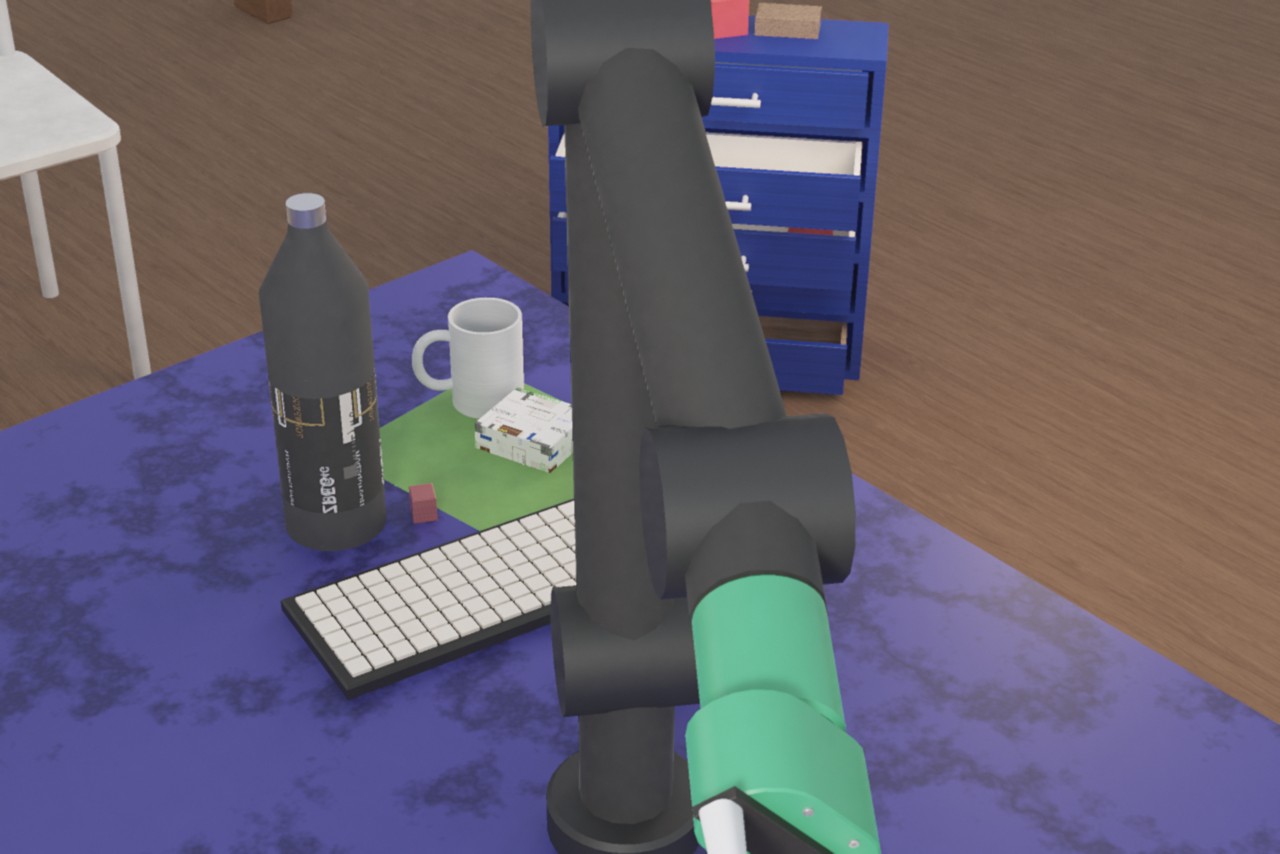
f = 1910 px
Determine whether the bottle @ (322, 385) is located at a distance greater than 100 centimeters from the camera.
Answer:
yes
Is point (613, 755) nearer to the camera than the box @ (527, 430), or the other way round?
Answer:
point (613, 755)
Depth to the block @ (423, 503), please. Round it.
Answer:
approximately 166 centimeters
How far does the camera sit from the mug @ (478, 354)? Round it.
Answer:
approximately 177 centimeters
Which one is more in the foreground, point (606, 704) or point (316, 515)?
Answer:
point (606, 704)
